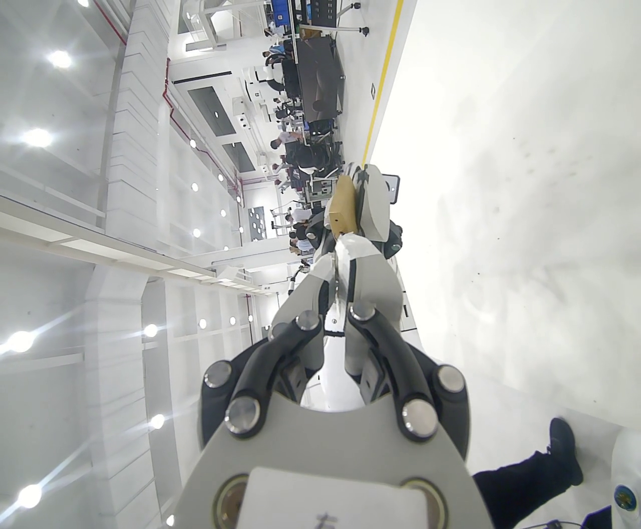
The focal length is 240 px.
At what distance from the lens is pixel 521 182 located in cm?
25.0

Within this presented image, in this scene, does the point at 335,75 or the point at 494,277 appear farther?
the point at 335,75

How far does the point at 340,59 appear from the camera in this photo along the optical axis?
3552 millimetres

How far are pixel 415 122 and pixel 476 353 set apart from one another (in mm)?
425

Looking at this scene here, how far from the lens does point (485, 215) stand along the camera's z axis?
314 millimetres

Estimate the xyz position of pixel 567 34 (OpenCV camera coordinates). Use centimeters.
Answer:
(19.6, -17.4, 16.7)

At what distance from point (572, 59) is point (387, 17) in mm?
2383

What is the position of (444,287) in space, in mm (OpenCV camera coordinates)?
(233, 70, 458)

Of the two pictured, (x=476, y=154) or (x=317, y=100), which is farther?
(x=317, y=100)

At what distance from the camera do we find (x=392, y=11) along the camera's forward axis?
1.717 meters

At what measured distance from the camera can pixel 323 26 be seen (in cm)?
218.7

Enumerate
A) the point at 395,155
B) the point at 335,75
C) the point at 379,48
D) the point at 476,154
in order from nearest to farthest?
the point at 476,154 → the point at 395,155 → the point at 379,48 → the point at 335,75

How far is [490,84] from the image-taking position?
0.260m

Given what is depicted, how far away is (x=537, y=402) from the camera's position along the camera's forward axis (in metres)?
0.275

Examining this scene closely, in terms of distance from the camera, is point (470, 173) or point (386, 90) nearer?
point (470, 173)

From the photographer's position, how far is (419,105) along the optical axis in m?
0.421

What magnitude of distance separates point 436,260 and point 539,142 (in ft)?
0.900

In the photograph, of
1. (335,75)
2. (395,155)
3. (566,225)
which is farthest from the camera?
(335,75)

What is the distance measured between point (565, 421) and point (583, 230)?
0.213 metres

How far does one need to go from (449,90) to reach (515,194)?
18.2 cm

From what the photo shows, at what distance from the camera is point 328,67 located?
341.4 cm

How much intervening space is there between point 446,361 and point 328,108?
4192 millimetres

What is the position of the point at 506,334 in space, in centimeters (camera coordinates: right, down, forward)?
(24.6, 11.2, 31.2)
